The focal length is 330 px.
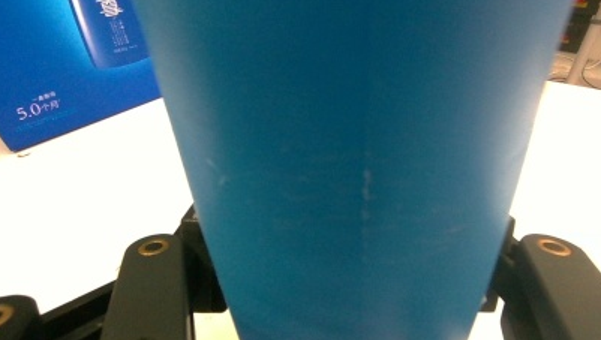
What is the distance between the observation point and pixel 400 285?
5.6 cm

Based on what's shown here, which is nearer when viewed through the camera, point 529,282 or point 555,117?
point 529,282

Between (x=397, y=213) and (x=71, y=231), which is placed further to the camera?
(x=71, y=231)

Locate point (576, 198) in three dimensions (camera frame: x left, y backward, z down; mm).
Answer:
(-163, -191, 17)

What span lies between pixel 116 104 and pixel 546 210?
0.372 m

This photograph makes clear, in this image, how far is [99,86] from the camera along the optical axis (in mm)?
315

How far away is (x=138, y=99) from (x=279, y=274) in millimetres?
347

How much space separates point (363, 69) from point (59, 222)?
243 mm

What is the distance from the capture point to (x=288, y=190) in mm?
47

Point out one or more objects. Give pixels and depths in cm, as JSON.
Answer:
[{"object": "bottle", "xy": [351, 175], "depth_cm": 4.4}, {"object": "box", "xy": [50, 72], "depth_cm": 28.3}]

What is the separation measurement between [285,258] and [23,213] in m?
0.249

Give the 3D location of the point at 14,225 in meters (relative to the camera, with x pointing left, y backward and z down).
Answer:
(0.186, -0.211, 0.036)

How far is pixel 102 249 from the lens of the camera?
0.619 ft

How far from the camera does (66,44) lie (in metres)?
0.284

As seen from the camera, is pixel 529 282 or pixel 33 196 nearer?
pixel 529 282

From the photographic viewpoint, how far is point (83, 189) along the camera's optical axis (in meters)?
0.237

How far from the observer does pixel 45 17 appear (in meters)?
0.267

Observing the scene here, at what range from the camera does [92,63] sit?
30.3 centimetres
